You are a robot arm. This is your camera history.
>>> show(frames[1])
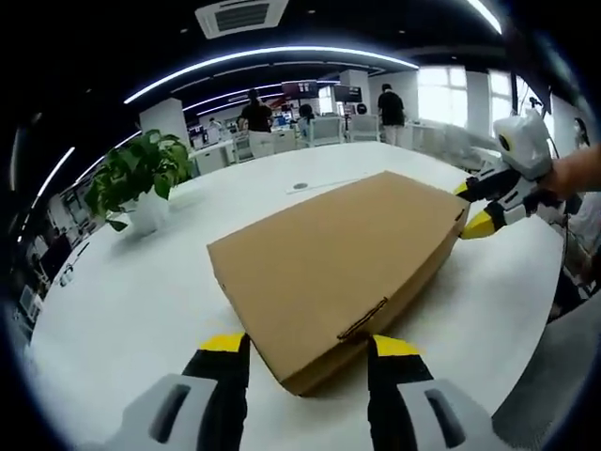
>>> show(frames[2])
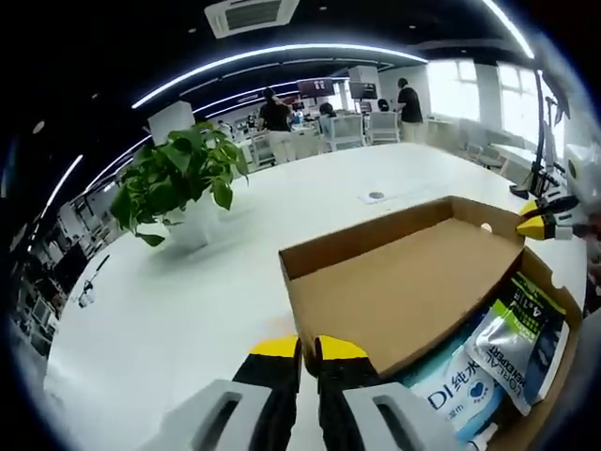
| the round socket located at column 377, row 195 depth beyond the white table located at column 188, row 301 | 0.18 m |
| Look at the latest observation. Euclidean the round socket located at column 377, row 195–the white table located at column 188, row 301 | 0.50 m |
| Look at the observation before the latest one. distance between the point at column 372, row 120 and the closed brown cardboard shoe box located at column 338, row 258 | 3.33 m |
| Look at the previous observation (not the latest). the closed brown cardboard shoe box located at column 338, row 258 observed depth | 0.14 m |
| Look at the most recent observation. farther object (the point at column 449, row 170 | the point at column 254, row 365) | the point at column 449, row 170 |
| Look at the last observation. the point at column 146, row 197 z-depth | 0.28 m |
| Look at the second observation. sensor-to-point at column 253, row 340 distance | 0.24 m |
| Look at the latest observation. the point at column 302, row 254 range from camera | 0.23 m |
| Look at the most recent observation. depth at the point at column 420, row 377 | 0.13 m |
